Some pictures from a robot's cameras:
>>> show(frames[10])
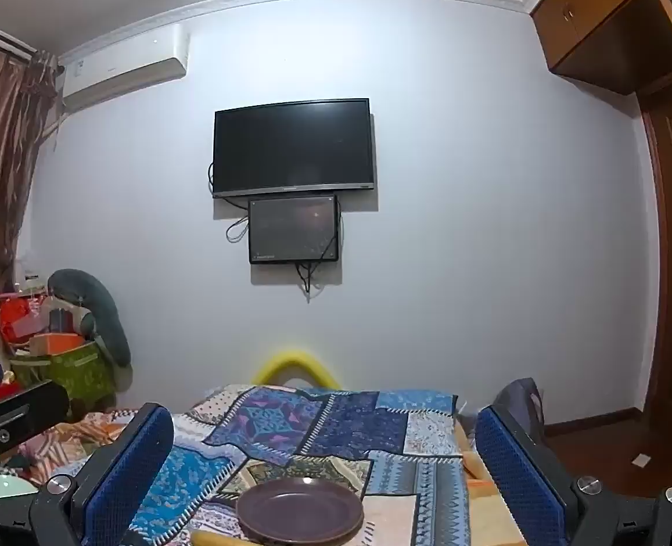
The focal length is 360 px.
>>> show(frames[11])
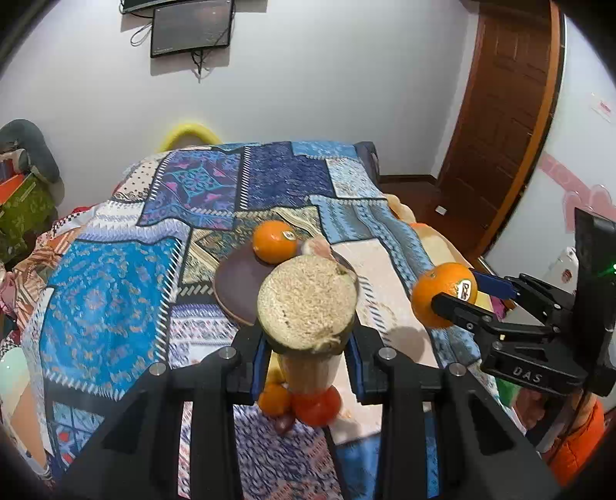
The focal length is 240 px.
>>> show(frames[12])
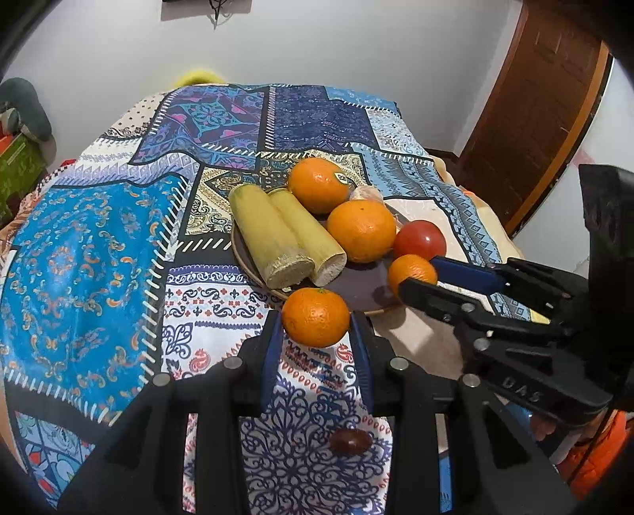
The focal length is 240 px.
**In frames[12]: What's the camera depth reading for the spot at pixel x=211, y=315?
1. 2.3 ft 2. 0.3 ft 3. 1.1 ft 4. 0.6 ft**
4

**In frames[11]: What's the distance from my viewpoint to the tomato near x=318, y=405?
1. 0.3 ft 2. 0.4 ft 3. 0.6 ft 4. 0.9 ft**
3

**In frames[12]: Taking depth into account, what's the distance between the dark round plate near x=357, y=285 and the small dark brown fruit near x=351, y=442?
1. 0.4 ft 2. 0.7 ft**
1

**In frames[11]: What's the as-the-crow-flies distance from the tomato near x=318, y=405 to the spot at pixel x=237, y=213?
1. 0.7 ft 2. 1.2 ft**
2

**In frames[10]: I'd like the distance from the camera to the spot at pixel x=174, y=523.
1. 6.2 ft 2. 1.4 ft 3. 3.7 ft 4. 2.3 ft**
2

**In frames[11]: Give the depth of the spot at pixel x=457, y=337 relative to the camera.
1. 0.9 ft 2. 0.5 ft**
1

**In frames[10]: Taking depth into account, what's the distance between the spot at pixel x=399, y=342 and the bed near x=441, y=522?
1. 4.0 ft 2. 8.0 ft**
1

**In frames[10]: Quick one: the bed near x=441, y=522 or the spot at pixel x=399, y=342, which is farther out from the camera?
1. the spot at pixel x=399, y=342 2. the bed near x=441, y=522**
1

